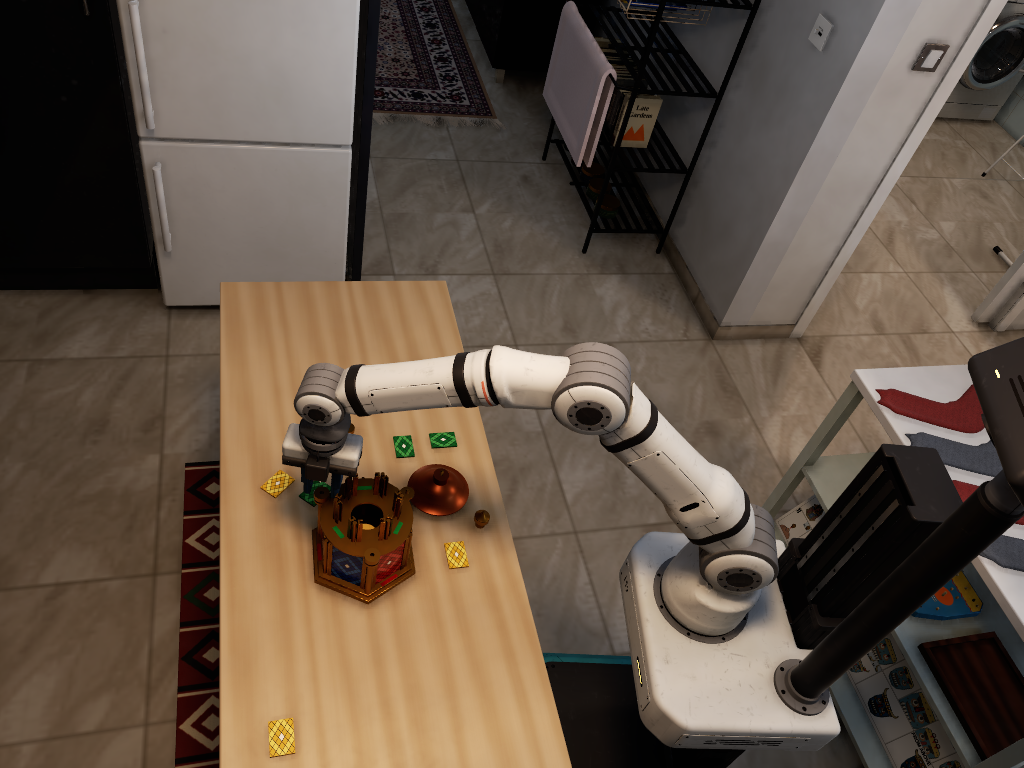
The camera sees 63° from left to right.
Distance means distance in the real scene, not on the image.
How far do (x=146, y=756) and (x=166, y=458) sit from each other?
85.7cm

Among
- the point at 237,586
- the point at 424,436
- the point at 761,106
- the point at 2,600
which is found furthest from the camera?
the point at 761,106

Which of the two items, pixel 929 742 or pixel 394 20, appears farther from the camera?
pixel 394 20

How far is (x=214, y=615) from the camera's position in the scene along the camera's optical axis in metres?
2.153

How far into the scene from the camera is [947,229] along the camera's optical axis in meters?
4.225

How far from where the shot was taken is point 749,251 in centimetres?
302.7

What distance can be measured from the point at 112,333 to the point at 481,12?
2.750m

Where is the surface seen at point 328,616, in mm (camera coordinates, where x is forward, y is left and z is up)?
(1327, 294, -372)

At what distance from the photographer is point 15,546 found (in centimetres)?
218.2

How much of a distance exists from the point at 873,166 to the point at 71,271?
8.913ft

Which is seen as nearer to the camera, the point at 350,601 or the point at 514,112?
the point at 350,601

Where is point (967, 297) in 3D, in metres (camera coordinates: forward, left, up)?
(3.835, -2.108, 0.400)

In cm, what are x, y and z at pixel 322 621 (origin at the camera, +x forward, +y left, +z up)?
(132.0, 30.2, -37.8)

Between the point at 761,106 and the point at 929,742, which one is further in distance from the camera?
the point at 761,106

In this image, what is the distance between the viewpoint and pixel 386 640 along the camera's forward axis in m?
1.318

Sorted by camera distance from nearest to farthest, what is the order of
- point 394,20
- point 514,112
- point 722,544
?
point 722,544 < point 514,112 < point 394,20

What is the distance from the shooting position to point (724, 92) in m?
3.064

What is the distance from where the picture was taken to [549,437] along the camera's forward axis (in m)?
2.783

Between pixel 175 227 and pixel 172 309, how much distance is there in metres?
0.380

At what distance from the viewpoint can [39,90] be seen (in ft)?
7.378

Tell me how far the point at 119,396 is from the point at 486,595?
1682 mm

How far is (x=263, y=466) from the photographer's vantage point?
1.495 meters

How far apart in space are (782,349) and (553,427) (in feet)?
3.647
